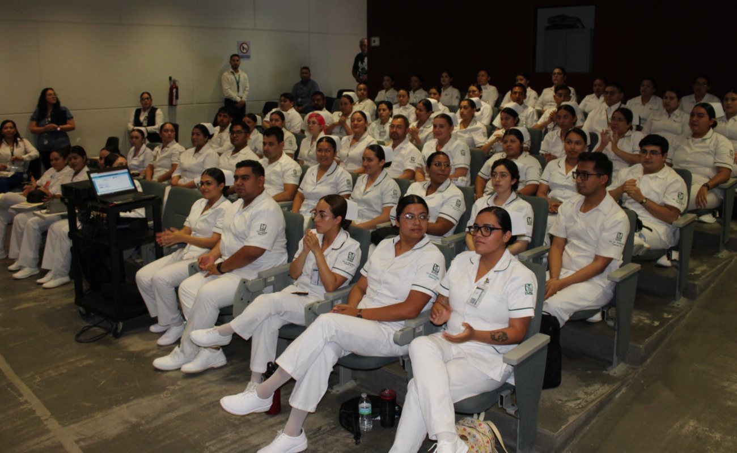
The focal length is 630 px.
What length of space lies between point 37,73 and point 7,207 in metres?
3.41

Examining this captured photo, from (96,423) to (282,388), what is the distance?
3.37ft

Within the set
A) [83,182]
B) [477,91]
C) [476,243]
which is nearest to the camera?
[476,243]

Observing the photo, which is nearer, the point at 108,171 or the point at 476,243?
the point at 476,243

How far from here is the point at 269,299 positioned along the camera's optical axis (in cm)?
352

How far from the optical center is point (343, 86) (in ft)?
44.8

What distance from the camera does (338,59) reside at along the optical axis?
1341cm

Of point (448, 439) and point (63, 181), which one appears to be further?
point (63, 181)

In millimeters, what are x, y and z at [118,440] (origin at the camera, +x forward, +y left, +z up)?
(3242, 1287, -1100)

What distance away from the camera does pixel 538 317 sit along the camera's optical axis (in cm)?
304

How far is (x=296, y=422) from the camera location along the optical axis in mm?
3078

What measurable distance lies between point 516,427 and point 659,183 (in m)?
2.41

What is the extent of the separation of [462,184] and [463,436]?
3.21 m

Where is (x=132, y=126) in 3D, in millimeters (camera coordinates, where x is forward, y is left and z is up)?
(9766, 3657, 1550)

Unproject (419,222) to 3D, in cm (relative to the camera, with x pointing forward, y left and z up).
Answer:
(339, -27, 2)

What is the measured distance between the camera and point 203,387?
3.80 metres

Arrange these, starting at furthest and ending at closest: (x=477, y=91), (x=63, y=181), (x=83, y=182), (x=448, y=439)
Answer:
1. (x=477, y=91)
2. (x=63, y=181)
3. (x=83, y=182)
4. (x=448, y=439)

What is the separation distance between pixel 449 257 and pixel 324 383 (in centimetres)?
105

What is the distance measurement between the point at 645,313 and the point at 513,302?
1.69 m

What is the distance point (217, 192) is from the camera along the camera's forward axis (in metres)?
4.58

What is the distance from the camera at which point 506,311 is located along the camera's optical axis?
3.01 metres

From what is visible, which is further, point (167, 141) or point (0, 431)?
point (167, 141)

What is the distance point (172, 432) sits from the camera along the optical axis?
3307 mm
